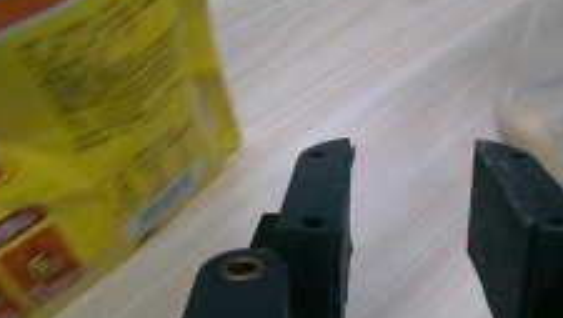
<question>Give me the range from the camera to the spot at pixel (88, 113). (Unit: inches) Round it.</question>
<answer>6</answer>
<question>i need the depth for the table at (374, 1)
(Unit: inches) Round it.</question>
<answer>11</answer>
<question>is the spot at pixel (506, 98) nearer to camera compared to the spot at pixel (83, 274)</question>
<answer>no</answer>
